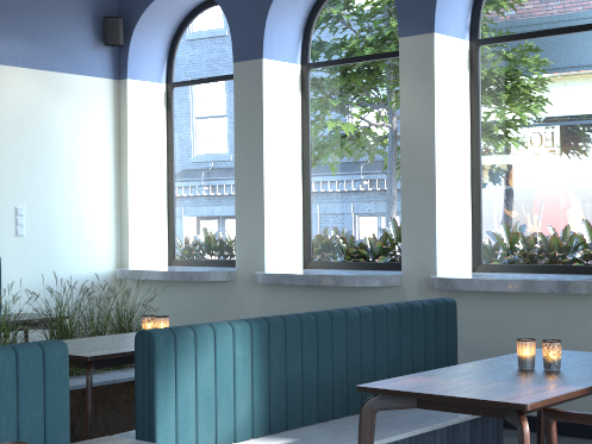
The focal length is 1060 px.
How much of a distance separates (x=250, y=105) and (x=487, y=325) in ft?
8.80

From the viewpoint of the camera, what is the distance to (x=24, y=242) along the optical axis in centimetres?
865

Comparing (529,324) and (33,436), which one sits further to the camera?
(529,324)

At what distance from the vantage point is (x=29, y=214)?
869cm

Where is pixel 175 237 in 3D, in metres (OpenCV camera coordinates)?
(-1.11, 0.14, 9.70)

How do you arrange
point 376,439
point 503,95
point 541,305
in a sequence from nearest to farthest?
point 376,439, point 541,305, point 503,95

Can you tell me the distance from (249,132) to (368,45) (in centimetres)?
116

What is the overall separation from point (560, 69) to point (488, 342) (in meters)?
1.93

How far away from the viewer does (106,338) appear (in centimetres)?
566

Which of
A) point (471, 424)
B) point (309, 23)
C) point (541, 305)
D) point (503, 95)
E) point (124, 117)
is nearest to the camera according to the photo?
point (471, 424)

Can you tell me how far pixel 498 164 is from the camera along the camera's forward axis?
7563 mm

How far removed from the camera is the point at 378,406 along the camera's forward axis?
387 cm

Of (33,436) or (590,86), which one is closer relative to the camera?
(33,436)

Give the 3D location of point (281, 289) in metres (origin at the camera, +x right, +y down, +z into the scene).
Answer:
(-0.11, 0.53, 8.22)

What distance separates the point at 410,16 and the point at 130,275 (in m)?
3.25

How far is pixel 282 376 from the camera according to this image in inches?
180

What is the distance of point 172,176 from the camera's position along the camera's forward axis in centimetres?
970

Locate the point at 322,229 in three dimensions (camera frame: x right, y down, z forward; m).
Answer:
(0.21, 0.06, 8.60)

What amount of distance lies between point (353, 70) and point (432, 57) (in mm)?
1177

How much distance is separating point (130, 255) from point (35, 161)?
4.05ft

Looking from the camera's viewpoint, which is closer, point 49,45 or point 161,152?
point 49,45

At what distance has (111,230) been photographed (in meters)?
9.36

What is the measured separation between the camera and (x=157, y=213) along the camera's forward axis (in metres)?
9.64
